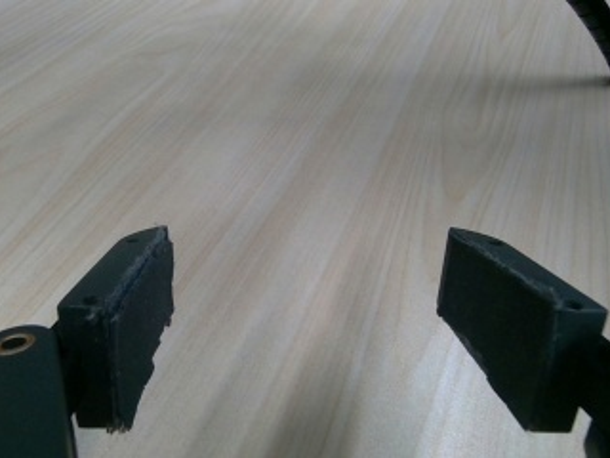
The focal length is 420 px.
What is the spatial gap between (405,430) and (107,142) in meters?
0.169

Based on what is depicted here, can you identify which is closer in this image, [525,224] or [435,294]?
[435,294]

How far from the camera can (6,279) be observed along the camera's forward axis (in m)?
0.140

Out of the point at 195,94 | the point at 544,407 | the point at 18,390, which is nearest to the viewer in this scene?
the point at 18,390

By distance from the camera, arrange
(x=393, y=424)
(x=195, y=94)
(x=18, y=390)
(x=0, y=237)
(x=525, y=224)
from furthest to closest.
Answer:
(x=195, y=94)
(x=525, y=224)
(x=0, y=237)
(x=393, y=424)
(x=18, y=390)

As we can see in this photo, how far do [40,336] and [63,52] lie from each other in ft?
0.715

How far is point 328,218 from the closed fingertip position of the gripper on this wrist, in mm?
61

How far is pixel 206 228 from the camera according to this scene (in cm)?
16.3

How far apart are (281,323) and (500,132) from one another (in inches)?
6.05

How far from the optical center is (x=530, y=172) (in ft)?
0.665

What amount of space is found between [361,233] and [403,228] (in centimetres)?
1.8

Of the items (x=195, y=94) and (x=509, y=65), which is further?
(x=509, y=65)

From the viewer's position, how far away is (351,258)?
163 millimetres

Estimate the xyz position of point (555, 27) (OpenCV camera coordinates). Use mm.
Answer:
(166, -134, 289)

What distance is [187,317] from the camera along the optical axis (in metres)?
0.141

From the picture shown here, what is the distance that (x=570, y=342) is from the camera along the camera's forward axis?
0.070 metres

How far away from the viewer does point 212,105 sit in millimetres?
207

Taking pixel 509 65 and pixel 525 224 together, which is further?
pixel 509 65

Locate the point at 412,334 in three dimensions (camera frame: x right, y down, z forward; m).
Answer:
(0.037, 0.037, 0.148)

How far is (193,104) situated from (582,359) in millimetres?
190

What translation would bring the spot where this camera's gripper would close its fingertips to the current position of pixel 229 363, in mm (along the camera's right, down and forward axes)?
(-25, 36, 20)

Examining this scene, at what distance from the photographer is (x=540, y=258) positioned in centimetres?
17.3

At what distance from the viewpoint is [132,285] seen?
0.240 ft

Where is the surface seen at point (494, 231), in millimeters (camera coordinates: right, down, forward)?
(79, 1, 179)

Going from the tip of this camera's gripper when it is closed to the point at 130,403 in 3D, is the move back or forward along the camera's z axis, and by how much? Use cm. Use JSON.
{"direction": "back", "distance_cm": 4.2}

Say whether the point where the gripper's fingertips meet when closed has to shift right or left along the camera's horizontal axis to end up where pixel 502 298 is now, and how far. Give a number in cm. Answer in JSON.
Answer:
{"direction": "right", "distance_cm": 3.8}

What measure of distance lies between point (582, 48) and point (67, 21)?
1.054 ft
